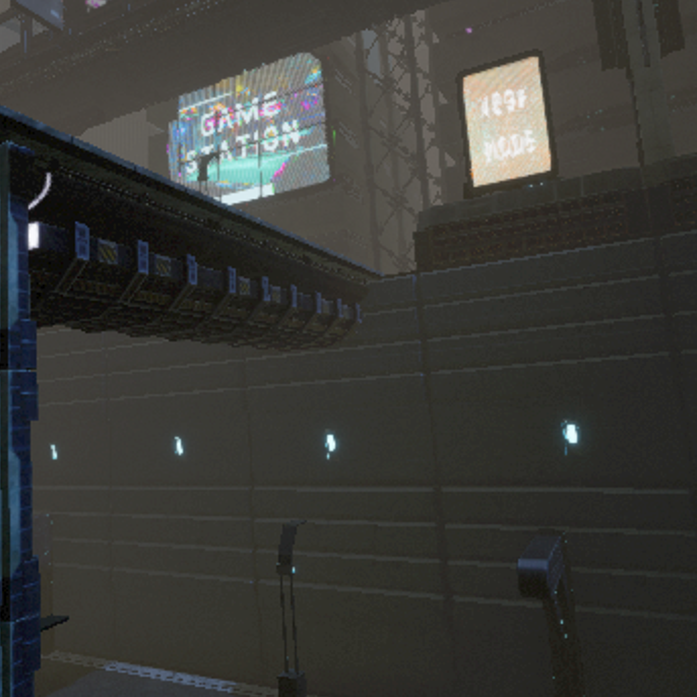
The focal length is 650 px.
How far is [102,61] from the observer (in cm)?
2560

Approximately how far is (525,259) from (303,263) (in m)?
6.17

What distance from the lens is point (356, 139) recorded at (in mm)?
35623

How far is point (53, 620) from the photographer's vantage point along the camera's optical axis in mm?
8761

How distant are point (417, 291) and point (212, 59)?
15.2 meters

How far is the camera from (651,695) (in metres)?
16.6

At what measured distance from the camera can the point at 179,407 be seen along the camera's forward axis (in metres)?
21.8

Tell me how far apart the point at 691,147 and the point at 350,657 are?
873 inches

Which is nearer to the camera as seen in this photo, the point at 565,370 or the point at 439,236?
the point at 565,370

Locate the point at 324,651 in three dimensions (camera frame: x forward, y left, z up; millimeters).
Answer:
(19688, 855, -8880)

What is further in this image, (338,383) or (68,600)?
(68,600)

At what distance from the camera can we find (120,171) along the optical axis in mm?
9443

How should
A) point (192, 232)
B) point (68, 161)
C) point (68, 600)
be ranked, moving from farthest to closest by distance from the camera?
point (68, 600) > point (192, 232) > point (68, 161)

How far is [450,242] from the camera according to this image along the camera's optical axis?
19.2m

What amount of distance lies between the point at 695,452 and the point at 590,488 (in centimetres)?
246

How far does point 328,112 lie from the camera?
31840 millimetres

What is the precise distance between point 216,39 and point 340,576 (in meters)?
20.5

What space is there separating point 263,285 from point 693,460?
10.9 metres

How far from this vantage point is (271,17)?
2413 centimetres

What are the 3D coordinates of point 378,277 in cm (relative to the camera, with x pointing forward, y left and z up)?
(1988, -81, 219)

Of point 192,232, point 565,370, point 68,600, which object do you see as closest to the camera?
point 192,232

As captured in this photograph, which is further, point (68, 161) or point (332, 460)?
point (332, 460)

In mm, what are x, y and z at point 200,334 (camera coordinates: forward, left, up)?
(14329, 3399, 338)
